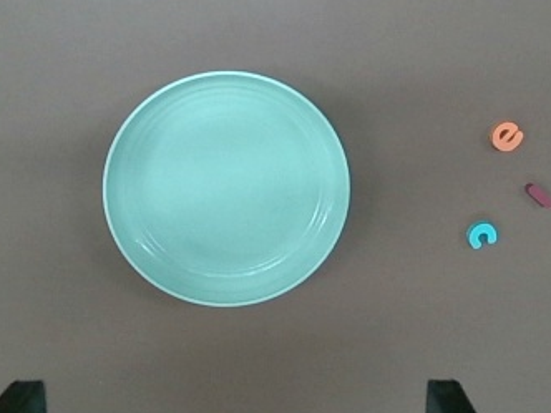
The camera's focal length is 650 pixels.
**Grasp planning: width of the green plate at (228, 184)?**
about 197 mm

